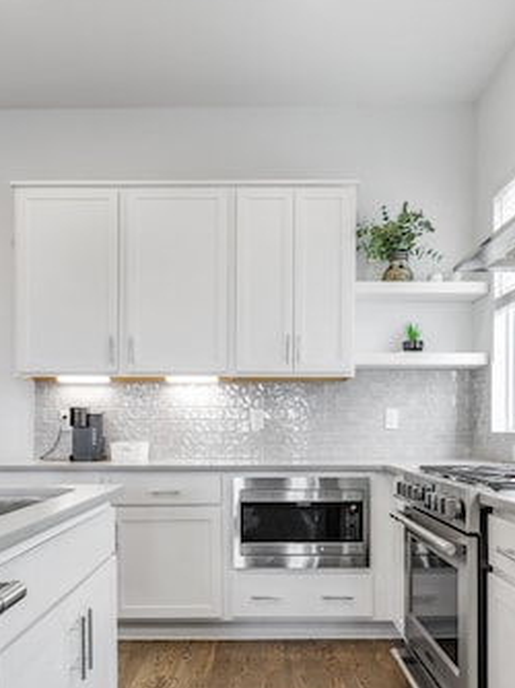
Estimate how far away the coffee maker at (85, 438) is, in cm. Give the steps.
Opposite edges: (85, 408), (85, 462)
Actual size ≈ 30.7 cm
Size in pixels = 462 - 408 = 54 px
Focal length ≈ 700 px
Distance from the camera = focal length × actual size / size in pixels = 700 × 30.7 / 54 = 398.0 cm
